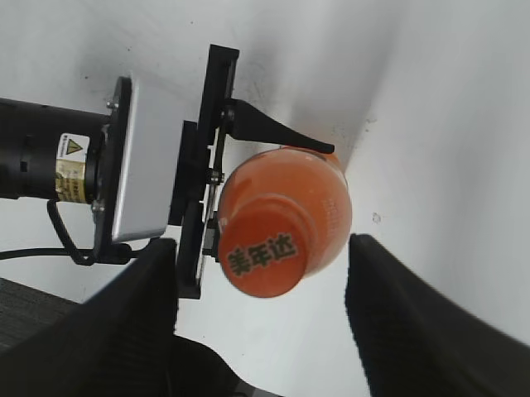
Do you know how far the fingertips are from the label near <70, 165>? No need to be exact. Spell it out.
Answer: sixteen centimetres
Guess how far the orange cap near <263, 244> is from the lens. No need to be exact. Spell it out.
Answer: twelve centimetres
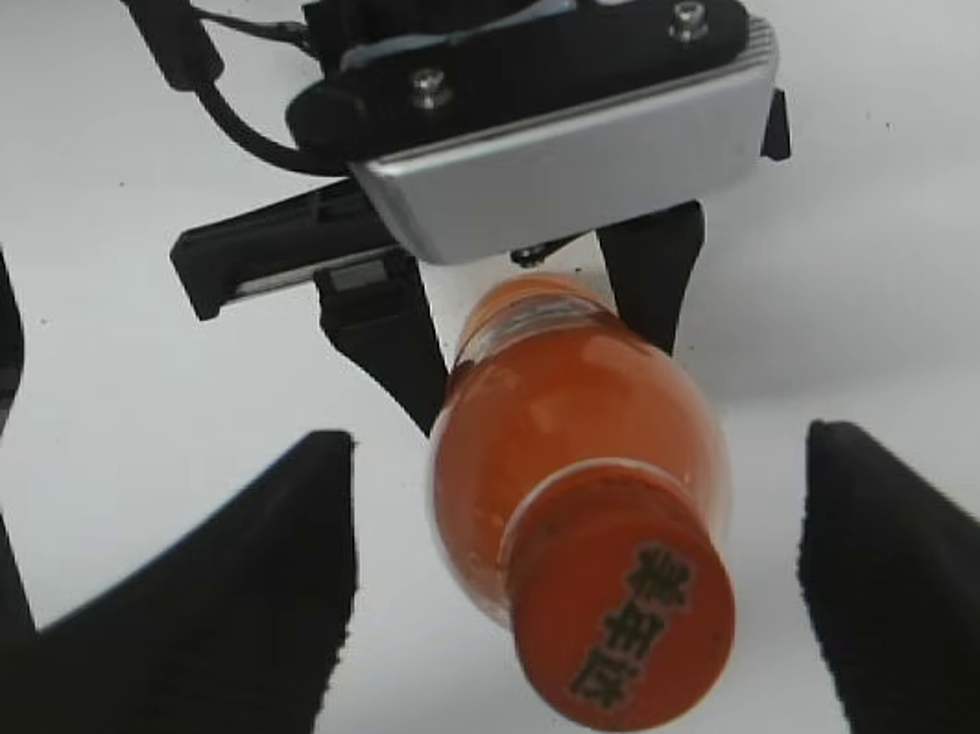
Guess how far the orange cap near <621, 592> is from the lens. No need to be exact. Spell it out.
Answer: twelve centimetres
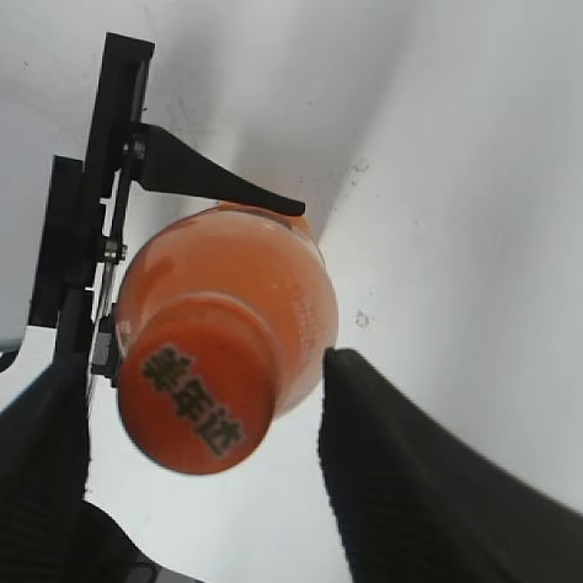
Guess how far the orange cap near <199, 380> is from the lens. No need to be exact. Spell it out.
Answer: eleven centimetres
